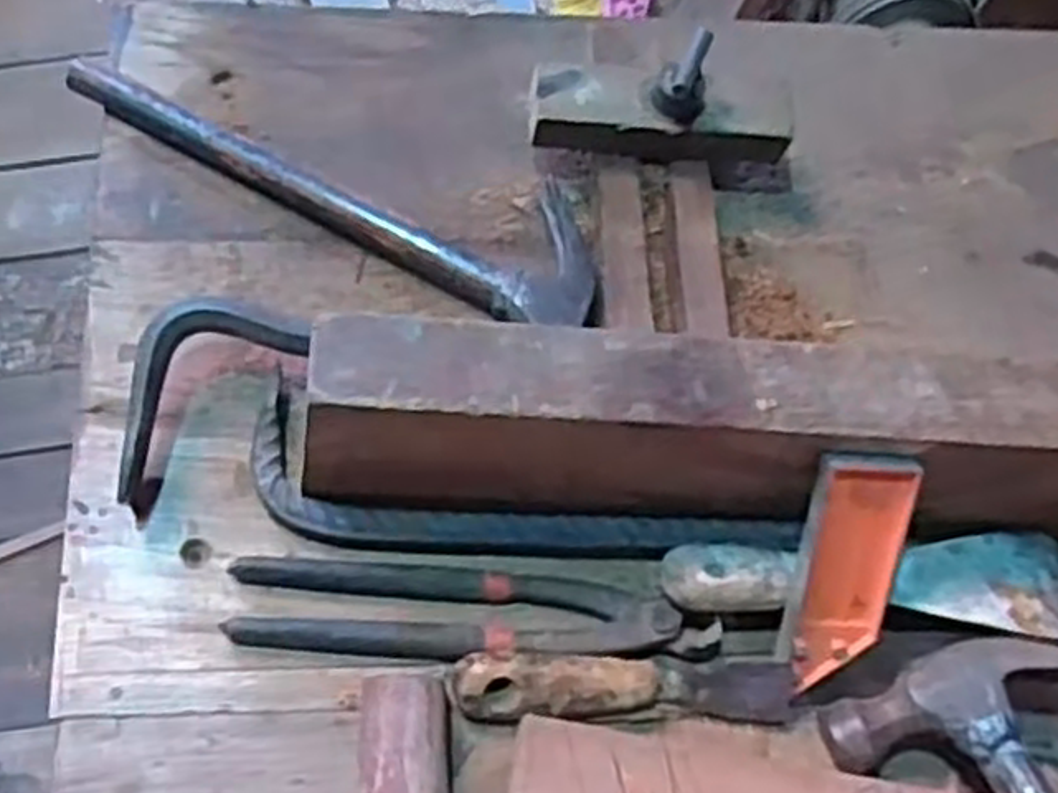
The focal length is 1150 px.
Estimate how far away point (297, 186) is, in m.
0.621
